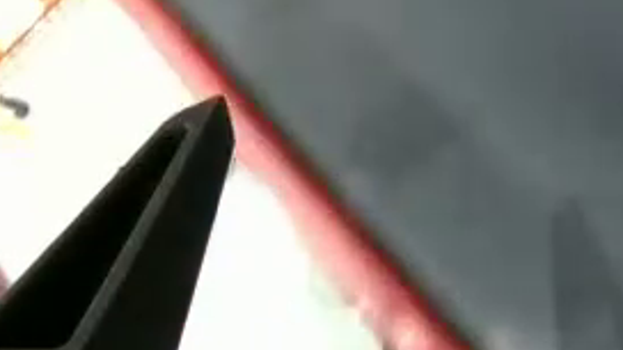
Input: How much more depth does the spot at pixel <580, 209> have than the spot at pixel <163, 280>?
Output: 17 cm
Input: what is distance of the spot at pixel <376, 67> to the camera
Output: 33 cm
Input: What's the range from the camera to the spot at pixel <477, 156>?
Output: 30 cm
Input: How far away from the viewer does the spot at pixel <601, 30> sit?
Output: 30 cm
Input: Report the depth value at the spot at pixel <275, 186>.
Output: 33 cm
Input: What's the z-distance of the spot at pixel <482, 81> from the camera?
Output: 31 cm
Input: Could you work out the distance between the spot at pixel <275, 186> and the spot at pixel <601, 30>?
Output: 15 cm
